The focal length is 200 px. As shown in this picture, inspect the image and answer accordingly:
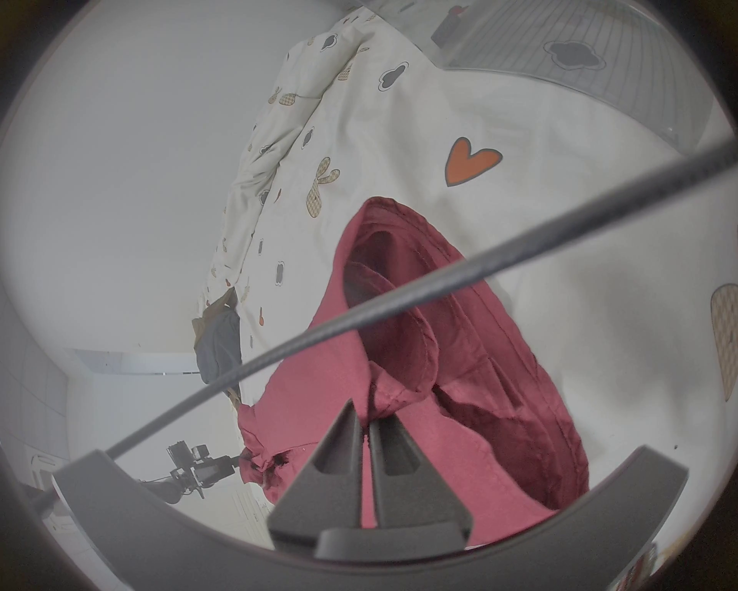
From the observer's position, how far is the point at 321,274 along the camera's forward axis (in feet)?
0.732

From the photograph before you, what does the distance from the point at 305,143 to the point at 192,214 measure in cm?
98.4

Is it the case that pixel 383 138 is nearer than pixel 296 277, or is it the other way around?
pixel 383 138

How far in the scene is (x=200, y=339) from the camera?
0.618m

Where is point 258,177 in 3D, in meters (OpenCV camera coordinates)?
(-0.286, -0.309, 0.435)

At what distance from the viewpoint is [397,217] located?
10.3cm

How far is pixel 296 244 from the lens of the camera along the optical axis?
28.3 centimetres

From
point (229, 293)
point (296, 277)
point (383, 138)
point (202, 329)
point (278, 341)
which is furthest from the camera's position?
point (229, 293)

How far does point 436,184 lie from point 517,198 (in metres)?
0.055

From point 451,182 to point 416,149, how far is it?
0.166 feet

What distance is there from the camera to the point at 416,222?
103mm

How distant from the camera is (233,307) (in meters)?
0.712

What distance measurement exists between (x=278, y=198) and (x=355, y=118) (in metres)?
0.262

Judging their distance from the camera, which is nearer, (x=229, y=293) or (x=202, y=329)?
(x=202, y=329)

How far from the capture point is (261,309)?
0.410 metres

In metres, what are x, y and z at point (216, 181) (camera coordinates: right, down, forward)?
(-0.755, -0.566, 0.760)

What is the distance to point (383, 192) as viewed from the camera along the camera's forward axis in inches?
6.19

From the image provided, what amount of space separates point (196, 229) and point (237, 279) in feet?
1.849

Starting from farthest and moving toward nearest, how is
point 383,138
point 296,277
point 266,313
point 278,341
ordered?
point 266,313
point 278,341
point 296,277
point 383,138

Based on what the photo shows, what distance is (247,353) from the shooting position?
0.516 meters

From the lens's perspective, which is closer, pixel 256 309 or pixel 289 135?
pixel 289 135

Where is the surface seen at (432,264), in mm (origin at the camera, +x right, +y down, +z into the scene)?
(35, -16, 104)

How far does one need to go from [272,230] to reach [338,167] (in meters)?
0.248
